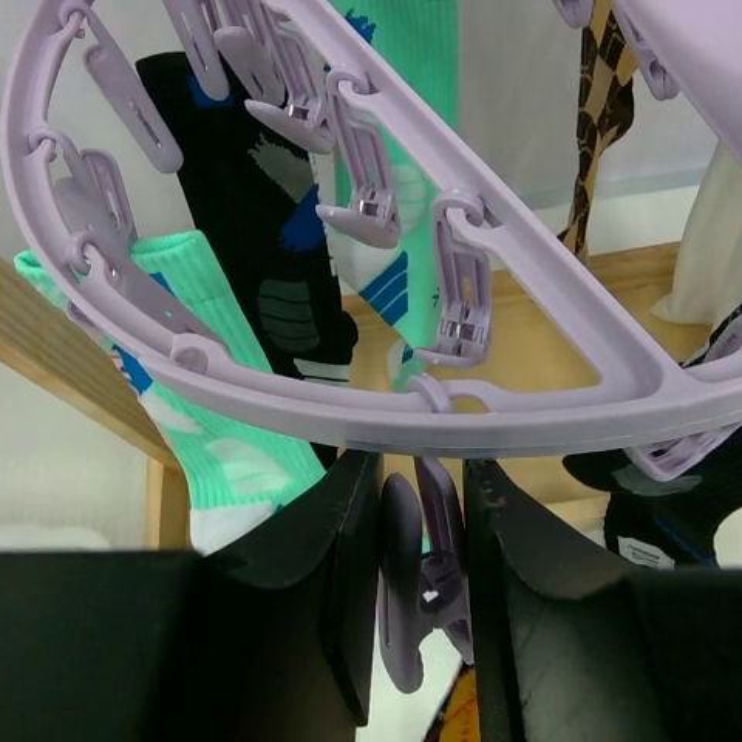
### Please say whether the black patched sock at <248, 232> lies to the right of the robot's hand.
No

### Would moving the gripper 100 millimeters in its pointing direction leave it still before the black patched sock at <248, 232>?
Yes

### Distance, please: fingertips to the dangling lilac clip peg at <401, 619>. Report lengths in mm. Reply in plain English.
40 millimeters, roughly.

